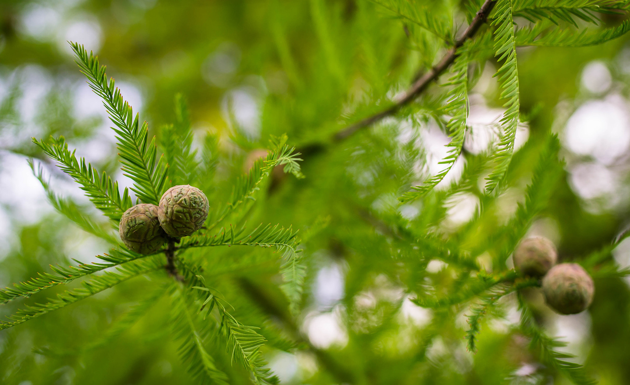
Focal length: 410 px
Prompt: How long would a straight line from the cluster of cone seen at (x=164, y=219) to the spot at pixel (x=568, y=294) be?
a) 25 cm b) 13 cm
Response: a

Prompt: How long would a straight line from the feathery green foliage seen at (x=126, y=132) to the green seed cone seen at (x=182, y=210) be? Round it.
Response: 5 cm

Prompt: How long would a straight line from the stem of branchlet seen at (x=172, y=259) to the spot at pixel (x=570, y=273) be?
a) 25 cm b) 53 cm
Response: a

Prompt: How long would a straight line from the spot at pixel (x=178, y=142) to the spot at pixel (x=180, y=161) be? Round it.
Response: 1 cm

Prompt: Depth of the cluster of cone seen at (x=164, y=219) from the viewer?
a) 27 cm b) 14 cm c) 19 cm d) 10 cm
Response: c

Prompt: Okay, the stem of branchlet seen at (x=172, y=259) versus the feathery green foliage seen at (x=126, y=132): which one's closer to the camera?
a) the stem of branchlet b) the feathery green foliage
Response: b

